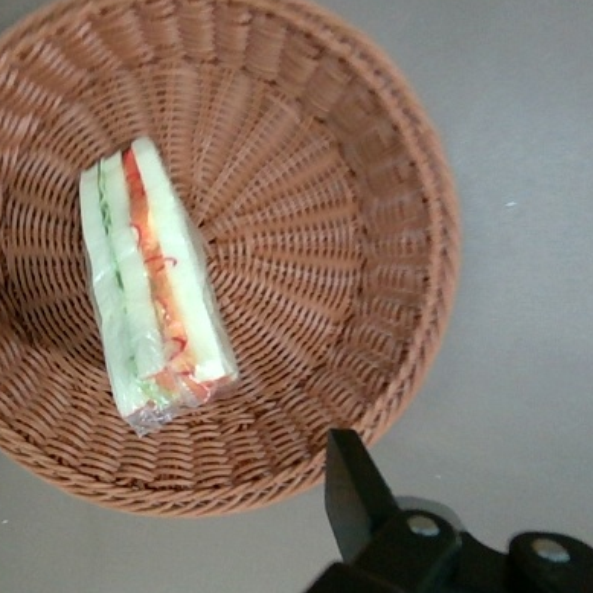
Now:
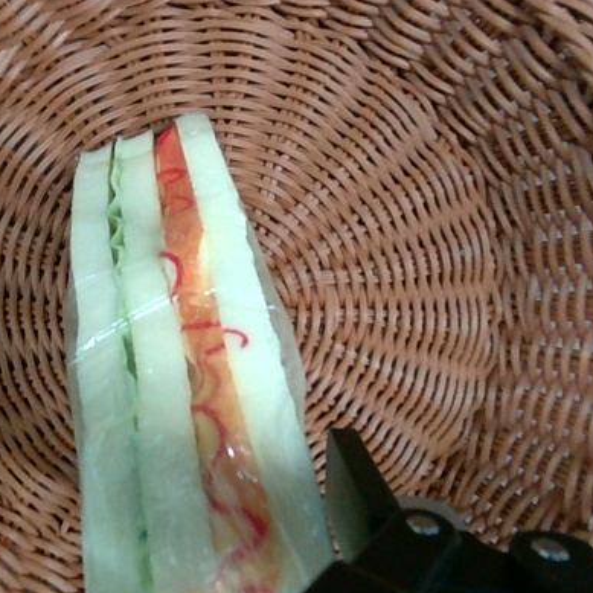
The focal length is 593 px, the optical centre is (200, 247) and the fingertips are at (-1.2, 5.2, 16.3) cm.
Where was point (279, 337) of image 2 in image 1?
[196, 259]
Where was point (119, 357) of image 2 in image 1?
[113, 281]
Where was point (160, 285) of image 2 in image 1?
[131, 241]
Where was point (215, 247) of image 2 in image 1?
[157, 215]
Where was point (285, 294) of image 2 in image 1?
[218, 235]
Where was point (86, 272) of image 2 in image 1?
[92, 240]
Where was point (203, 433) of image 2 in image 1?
[158, 310]
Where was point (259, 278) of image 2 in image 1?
[184, 229]
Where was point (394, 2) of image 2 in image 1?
[252, 43]
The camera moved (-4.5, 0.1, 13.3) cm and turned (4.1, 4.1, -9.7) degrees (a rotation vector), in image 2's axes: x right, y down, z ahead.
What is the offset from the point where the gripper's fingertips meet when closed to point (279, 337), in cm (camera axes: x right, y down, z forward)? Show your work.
In image 1: (196, 259)
Lens distortion: small
With the camera's turn undone = (196, 259) rotated by (-4.1, -4.1, 9.7) degrees = (148, 297)
Shift in x = 148 - 279 = -131 px
Pixels from centre = 148 - 200 = -52 px
Depth = (focal length * move right - pixels from centre * move ahead) / shift = (593 * (-4.5) - (-52) * 13.3) / (-131) = (-2668.5 - (-691.6)) / (-131) = -1976.9 / (-131) = 15.1 cm
Right of the camera = (x - centre x) * depth / focal length = (279 - 200) * 15.1 / 593 = 2.0 cm
Down from the camera = (y - centre y) * depth / focal length = (337 - 247) * 15.1 / 593 = 2.3 cm
From the fingertips = (right, down, depth) - fingertips = (2.0, 2.3, 15.1) - (-1.2, 5.2, 16.3) = (3.2, -2.9, -1.2) cm
Between the fingers? no
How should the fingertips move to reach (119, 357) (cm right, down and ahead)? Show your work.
In image 1: (113, 281)
Lens distortion: small
With the camera's turn undone = (113, 281) rotated by (-4.1, -4.1, 9.7) degrees = (60, 305)
Shift in x = 60 - 119 = -59 px
Pixels from centre = 60 - 200 = -140 px
Depth = (focal length * move right - pixels from centre * move ahead) / shift = (593 * (-4.5) - (-140) * 13.3) / (-59) = (-2668.5 - (-1862)) / (-59) = -806.5 / (-59) = 13.7 cm
Right of the camera = (x - centre x) * depth / focal length = (119 - 200) * 13.7 / 593 = -1.9 cm
Down from the camera = (y - centre y) * depth / focal length = (357 - 247) * 13.7 / 593 = 2.5 cm
From the fingertips = (right, down, depth) - fingertips = (-1.9, 2.5, 13.7) - (-1.2, 5.2, 16.3) = (-0.7, -2.7, -2.6) cm
Between the fingers? no
